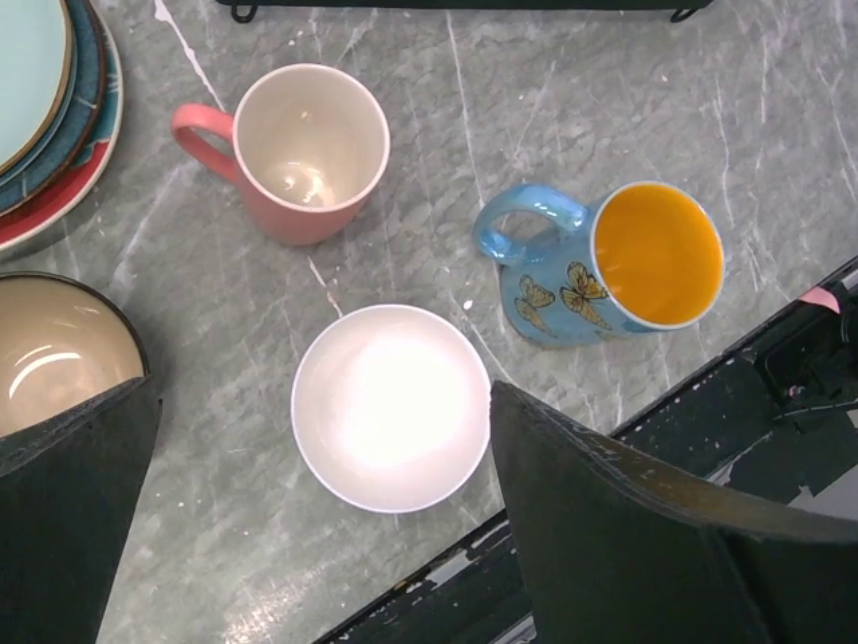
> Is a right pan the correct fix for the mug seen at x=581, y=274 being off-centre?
yes
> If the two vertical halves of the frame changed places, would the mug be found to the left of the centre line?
yes
